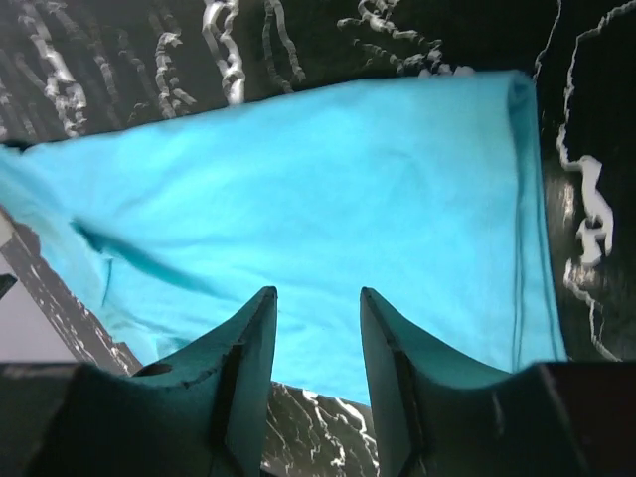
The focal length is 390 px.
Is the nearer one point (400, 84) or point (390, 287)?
point (400, 84)

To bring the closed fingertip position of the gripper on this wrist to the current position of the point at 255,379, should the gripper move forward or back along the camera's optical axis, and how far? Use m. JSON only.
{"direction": "back", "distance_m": 0.050}

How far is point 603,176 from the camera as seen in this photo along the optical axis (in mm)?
161

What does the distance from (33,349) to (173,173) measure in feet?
2.29

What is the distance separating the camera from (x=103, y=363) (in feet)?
2.33

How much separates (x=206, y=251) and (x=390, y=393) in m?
0.28

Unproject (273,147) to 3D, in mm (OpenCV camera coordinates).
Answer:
(-31, -60, 247)

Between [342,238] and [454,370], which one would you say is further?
[342,238]

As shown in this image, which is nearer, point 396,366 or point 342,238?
point 396,366

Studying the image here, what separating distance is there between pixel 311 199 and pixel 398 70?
9.7cm

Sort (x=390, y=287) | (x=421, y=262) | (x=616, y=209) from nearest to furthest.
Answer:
1. (x=616, y=209)
2. (x=421, y=262)
3. (x=390, y=287)

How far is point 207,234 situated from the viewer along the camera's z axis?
329mm

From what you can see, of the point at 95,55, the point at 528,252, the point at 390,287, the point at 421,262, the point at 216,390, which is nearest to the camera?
the point at 216,390

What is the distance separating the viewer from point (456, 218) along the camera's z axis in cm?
20.5

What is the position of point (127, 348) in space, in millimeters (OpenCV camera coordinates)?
(-299, 163, 595)

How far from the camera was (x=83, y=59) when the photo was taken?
0.30 metres

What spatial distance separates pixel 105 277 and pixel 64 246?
8.8 cm

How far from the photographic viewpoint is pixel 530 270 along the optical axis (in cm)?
19.8

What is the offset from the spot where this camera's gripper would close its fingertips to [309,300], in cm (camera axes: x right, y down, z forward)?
(-0.8, 2.5, 15.2)

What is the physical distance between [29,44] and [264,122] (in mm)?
256

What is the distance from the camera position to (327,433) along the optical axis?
39.7 centimetres

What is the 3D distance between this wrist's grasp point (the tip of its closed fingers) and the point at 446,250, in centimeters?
10.1

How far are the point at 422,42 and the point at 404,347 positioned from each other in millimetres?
145

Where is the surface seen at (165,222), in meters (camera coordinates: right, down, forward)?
(-0.144, -0.019, 0.357)

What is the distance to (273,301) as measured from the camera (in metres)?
0.14

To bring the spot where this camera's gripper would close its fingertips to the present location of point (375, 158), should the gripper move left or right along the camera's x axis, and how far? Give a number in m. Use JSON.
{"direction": "right", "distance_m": 0.031}

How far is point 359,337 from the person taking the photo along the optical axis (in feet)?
0.96
